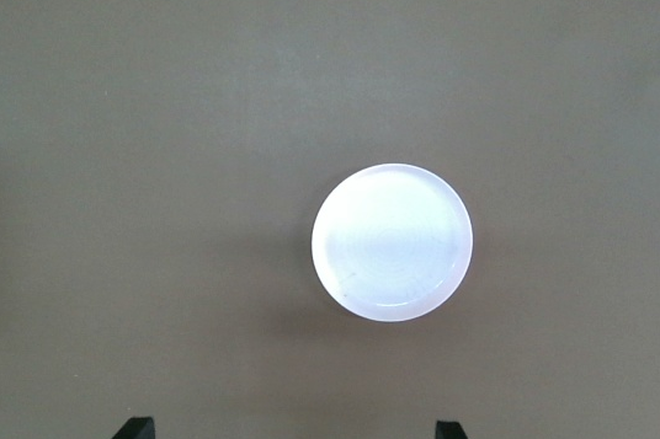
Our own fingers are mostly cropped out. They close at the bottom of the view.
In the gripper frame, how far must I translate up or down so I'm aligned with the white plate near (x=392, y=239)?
Looking through the wrist camera, the vertical separation between the gripper's forward line and the white plate is 37 mm up.
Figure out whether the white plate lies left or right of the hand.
With the gripper as reference, the white plate sits to the right.
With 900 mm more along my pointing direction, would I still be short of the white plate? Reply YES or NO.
NO
